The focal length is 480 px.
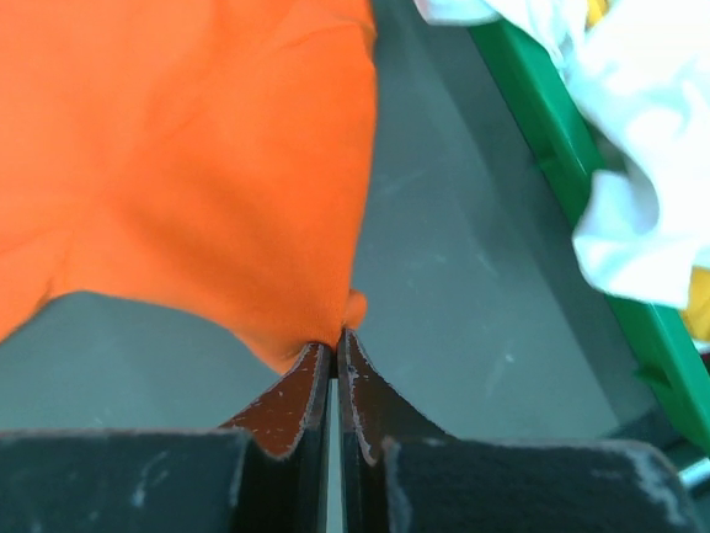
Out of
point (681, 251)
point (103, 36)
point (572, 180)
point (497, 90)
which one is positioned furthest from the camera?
point (497, 90)

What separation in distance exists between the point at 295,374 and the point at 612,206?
14.4 centimetres

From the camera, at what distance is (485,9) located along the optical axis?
0.626ft

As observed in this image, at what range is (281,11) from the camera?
233mm

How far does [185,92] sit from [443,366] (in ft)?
0.65

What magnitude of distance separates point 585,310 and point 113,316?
25.9cm

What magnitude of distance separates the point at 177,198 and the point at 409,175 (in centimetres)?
12.1

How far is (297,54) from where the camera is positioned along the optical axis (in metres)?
0.23

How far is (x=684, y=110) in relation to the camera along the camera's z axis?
6.87 inches

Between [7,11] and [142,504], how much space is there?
297 millimetres

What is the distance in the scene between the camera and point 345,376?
4.05 inches

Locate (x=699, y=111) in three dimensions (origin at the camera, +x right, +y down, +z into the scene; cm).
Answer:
(12.4, -5.6, 17.4)

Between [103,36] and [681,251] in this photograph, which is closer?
[681,251]

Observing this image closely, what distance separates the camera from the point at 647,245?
17.8 cm

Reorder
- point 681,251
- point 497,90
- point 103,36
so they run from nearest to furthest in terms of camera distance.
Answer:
1. point 681,251
2. point 103,36
3. point 497,90

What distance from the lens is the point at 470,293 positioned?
0.27 meters

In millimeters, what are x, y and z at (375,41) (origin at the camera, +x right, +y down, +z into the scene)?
(11, -121, 260)

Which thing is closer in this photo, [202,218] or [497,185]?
[202,218]

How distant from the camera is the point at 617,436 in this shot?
27.1 centimetres

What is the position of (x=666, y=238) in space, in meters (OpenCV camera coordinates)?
(0.110, -0.010, 0.170)

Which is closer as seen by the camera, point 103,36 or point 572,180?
point 572,180

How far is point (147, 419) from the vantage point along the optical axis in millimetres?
261

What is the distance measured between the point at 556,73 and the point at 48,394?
29.9cm
